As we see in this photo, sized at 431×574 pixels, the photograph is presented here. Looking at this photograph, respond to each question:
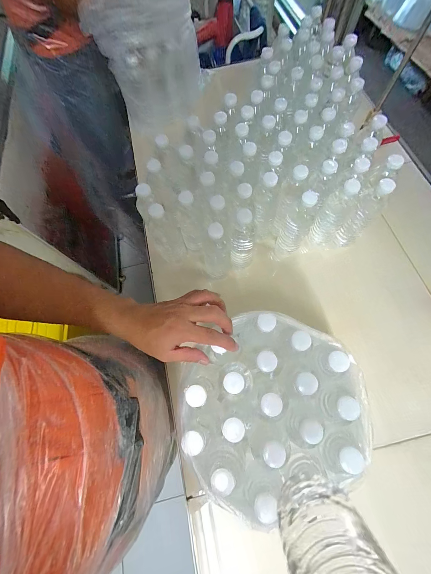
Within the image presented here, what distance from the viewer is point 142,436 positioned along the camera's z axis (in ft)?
0.947

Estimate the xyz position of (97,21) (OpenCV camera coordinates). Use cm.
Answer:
(-28.1, -63.4, 54.9)

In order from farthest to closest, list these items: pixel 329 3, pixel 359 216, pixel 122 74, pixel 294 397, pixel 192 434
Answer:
pixel 329 3 > pixel 122 74 > pixel 359 216 > pixel 294 397 > pixel 192 434

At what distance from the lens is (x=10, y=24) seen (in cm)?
69.1

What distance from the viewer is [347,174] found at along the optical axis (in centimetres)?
45.5

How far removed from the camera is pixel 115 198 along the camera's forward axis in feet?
4.116

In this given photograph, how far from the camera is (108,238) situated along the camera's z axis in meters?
1.430

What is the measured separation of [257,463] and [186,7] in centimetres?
98.0

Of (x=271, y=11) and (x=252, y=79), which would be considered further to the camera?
(x=271, y=11)

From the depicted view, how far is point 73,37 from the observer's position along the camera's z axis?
0.614 metres

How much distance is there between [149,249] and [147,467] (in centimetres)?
39.9

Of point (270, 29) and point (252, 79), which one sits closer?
point (252, 79)

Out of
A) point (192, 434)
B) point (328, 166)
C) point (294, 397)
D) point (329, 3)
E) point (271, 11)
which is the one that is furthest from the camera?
point (271, 11)

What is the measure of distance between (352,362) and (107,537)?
332 mm

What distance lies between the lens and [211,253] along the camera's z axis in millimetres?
551

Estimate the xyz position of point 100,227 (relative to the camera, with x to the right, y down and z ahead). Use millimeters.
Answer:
(-699, -360, 1393)

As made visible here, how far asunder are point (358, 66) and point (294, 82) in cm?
15.6

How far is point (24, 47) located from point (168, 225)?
78.0 cm

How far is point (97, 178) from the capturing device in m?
1.174

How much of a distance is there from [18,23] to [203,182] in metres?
0.821

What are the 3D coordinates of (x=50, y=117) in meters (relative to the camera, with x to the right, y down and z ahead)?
(-0.653, -0.669, 0.909)

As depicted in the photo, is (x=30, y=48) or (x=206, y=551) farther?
(x=30, y=48)

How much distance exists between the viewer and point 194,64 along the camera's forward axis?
2.151 ft
